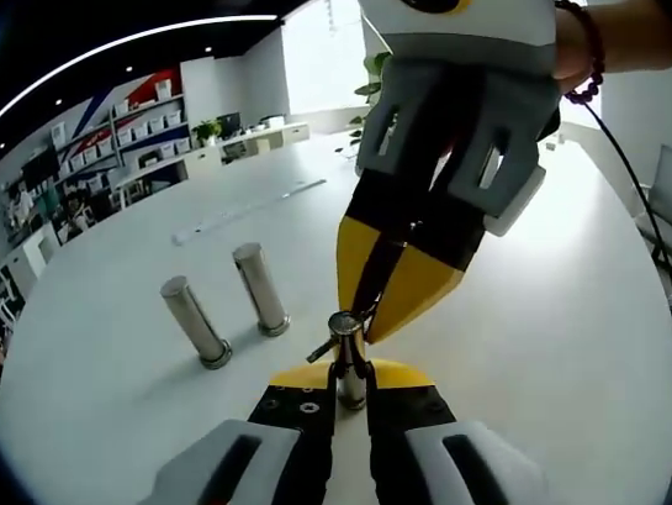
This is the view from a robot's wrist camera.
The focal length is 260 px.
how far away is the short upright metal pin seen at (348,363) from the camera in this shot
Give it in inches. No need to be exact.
4 inches

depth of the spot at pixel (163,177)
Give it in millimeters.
3731 millimeters

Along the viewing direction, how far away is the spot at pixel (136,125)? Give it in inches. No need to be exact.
126 inches

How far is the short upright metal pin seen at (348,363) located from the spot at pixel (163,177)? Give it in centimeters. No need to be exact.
493 centimeters

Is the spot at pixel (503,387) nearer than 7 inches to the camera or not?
yes

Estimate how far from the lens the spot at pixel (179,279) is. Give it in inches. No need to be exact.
5 inches

